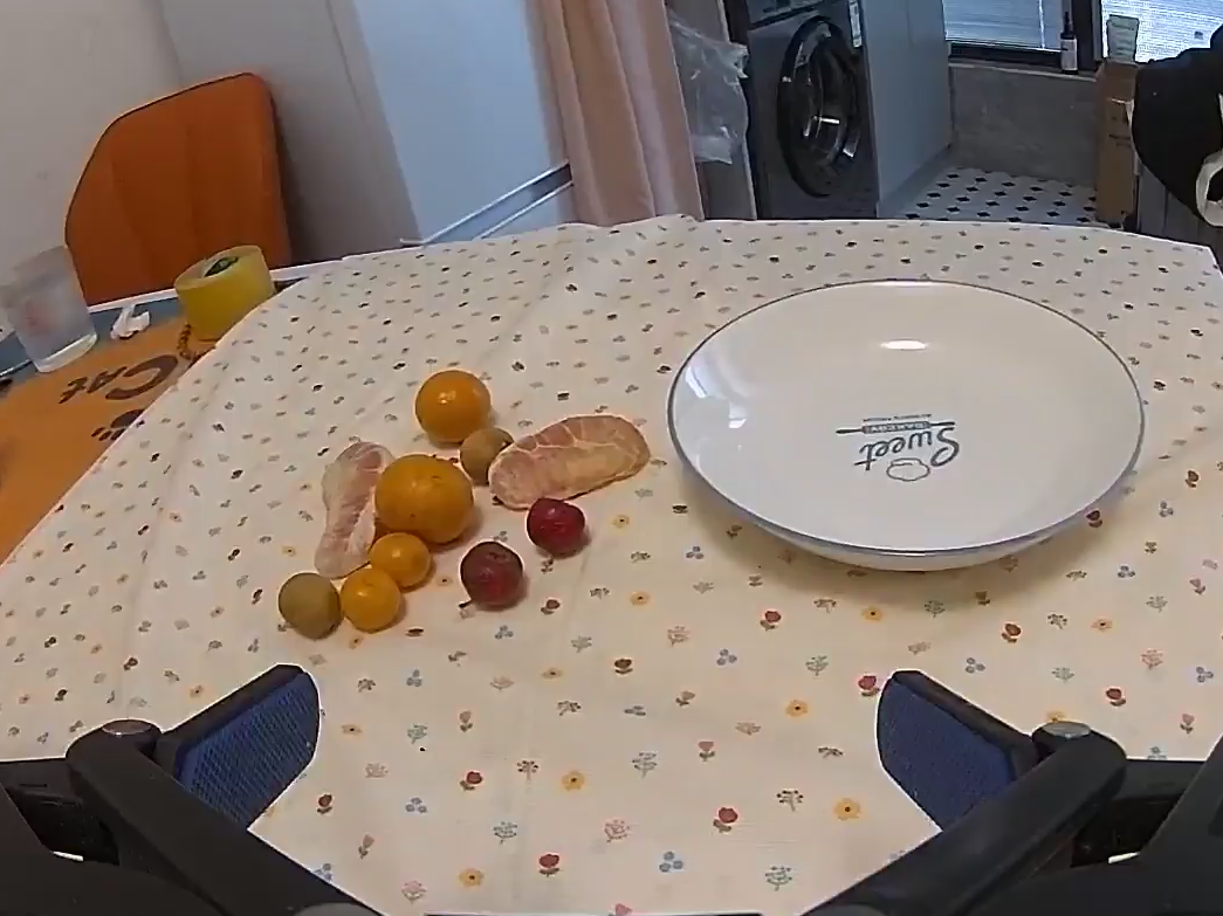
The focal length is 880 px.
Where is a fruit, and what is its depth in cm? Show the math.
Location: (430, 502)
Edges: (375, 489), (475, 512)
Span in pixels = √((475 - 375)² + (512 - 489)²) = 103 px
Actual span ≈ 4.5 cm
Distance from the camera = focal length × actual span / span in pixels = 880 × 4.5 / 103 = 38.4 cm
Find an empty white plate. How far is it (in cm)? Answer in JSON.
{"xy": [906, 426], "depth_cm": 38.2}
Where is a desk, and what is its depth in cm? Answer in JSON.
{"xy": [687, 783], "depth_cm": 26.3}
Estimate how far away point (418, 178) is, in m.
1.125
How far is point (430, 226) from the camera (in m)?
1.162
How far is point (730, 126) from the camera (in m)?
1.577
